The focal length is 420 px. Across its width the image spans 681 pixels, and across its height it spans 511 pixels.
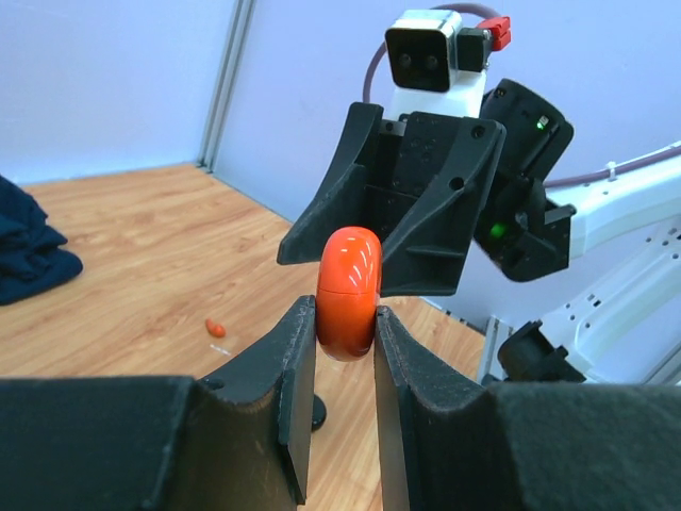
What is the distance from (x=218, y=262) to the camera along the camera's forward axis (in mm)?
633

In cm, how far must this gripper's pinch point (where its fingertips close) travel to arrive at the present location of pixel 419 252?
7.9

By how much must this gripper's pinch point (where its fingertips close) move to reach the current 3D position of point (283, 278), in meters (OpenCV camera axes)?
(-0.100, 0.012, 0.514)

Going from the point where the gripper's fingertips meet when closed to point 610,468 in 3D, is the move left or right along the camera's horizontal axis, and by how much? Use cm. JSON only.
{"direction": "right", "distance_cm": 2.0}

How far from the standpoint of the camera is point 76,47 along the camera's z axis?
600 mm

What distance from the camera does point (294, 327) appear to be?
0.11 m

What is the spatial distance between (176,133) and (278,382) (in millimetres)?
909

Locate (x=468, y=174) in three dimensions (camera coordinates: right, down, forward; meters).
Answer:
(0.064, -0.045, 0.218)

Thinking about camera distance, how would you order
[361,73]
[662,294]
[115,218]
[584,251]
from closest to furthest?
[584,251] < [662,294] < [115,218] < [361,73]

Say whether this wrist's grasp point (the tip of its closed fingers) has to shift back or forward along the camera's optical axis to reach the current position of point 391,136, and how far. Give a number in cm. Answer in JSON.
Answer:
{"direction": "forward", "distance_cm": 11.9}

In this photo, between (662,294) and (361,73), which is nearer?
(662,294)

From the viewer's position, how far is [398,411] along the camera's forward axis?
0.07 metres

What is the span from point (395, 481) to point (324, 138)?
2.764 feet

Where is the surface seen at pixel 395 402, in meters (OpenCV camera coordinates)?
(0.009, 0.026, 0.075)

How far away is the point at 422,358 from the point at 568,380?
447mm

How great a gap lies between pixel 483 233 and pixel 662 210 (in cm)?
17.5

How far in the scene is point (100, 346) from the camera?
1.395 ft

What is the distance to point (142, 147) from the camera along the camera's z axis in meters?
0.81

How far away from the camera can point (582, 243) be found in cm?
35.4

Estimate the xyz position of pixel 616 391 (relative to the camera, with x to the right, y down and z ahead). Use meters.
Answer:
(0.022, 0.011, 0.033)

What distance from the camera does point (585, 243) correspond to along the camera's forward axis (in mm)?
356

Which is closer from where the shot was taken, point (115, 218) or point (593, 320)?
point (593, 320)

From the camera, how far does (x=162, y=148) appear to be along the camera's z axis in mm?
855

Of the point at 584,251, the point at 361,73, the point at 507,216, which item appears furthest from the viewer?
the point at 361,73

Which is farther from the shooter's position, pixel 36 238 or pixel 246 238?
pixel 246 238

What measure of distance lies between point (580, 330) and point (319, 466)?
314mm

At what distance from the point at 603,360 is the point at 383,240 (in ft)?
2.32
